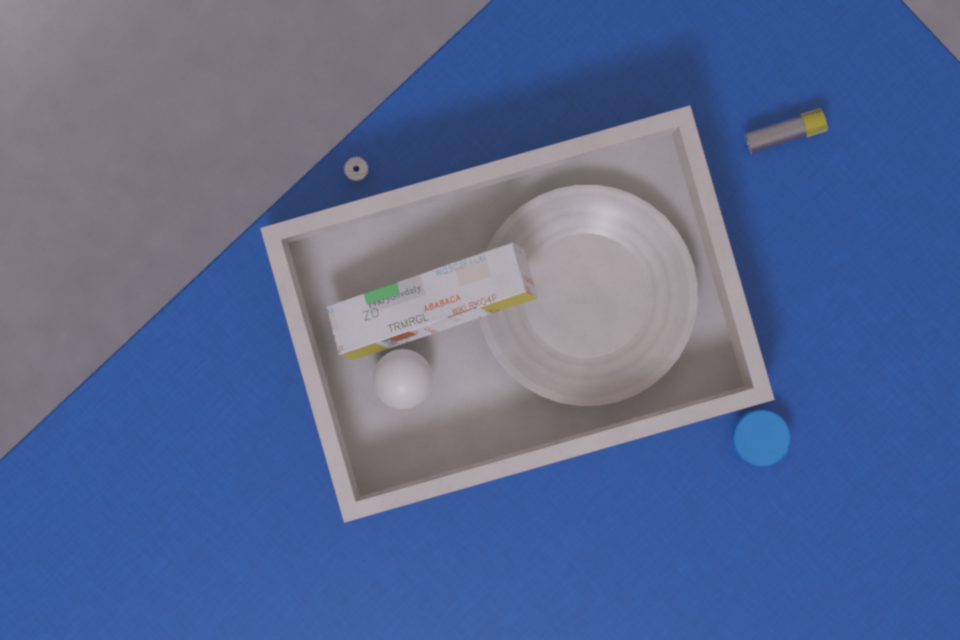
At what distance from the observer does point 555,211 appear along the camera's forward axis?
2000mm

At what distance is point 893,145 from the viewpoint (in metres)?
2.019

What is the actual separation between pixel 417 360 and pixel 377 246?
0.375ft

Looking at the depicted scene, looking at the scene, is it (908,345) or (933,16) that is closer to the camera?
(908,345)

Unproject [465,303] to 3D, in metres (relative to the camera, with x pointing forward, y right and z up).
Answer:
(1.940, -0.012, 0.014)

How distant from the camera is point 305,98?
105.81 inches

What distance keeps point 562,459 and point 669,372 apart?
0.141m

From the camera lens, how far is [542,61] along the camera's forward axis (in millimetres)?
2019

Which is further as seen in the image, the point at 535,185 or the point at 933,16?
the point at 933,16

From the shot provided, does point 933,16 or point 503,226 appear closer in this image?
point 503,226

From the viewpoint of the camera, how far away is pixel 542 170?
2015 mm

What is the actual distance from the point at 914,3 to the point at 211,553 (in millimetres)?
1161

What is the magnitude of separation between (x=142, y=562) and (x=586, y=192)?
509 mm

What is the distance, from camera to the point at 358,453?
2013 mm

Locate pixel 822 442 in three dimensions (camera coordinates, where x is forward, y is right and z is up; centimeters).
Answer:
(201.6, 30.2, -10.8)

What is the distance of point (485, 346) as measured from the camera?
2.014 metres

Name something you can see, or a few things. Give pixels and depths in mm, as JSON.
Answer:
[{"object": "plate", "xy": [594, 296], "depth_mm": 2010}, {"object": "cylinder", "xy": [761, 437], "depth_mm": 1994}]

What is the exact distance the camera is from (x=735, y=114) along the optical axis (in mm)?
2019
